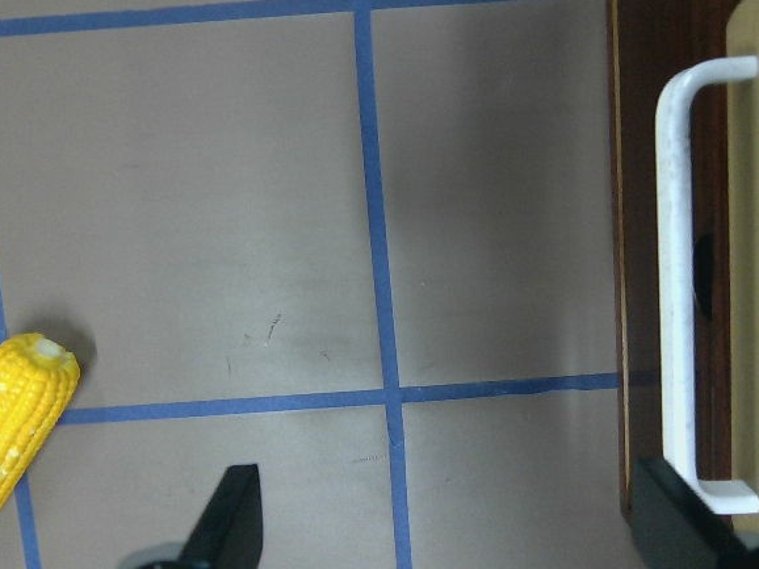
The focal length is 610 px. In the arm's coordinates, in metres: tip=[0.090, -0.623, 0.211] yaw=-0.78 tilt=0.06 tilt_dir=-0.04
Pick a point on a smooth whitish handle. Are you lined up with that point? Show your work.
Smooth whitish handle: pixel (728, 497)
Spot straight below the gripper: (402, 323)
Error right in the picture ≈ 0.110 m
Error up in the picture ≈ -0.037 m
Picture right, in the arm's axes = (cos(yaw), sin(yaw)) = (cos(-0.78), sin(-0.78)) = (0.711, -0.703)
Picture up, in the arm's axes = (-sin(yaw), cos(yaw)) = (0.703, 0.711)
Move = error right × picture right + error up × picture up = 0.110 × (0.711, -0.703) + (-0.037) × (0.703, 0.711) = (0.052, -0.104) m
Goal = tip + move = (0.090, -0.623) + (0.052, -0.104) = (0.142, -0.727) m
Distance to move = √(0.052² + (-0.104)²) = 0.116 m
Lined up (within 0.02 m)? 0.116 ≥ 0.02, so no
